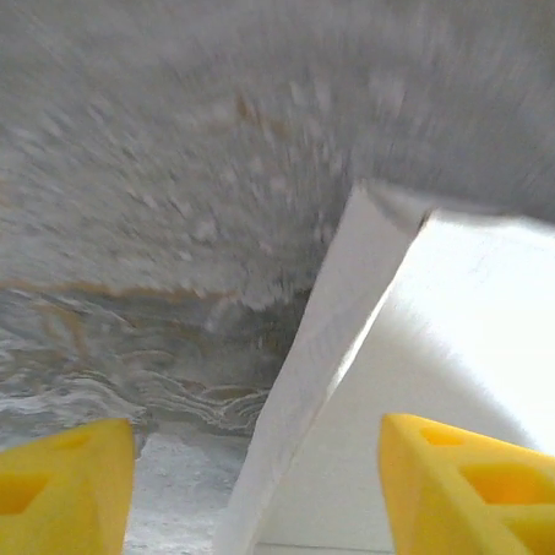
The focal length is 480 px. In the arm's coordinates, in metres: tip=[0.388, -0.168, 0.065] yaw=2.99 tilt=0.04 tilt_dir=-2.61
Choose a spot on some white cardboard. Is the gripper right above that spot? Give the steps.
White cardboard: at (483, 325)
Where the gripper would land: (246, 311)
Error right in the picture ~ 0.069 m
Error up in the picture ~ -0.005 m
Picture right, in the arm's axes = (cos(yaw), sin(yaw)) = (cos(2.99), sin(2.99)) = (-0.989, 0.151)
Picture up, in the arm's axes = (-sin(yaw), cos(yaw)) = (-0.151, -0.989)
Move = error right * picture right + error up * picture up = 0.069 * (-0.989, 0.151) + (-0.005) * (-0.151, -0.989) = (-0.067, 0.015) m
New position = tip + move = (0.388, -0.168) + (-0.067, 0.015) = (0.321, -0.153) m
Length of the move = sqrt((-0.067)**2 + 0.015**2) = 0.069 m
Lined up (within 0.02 m)? 0.069 >= 0.02, so no
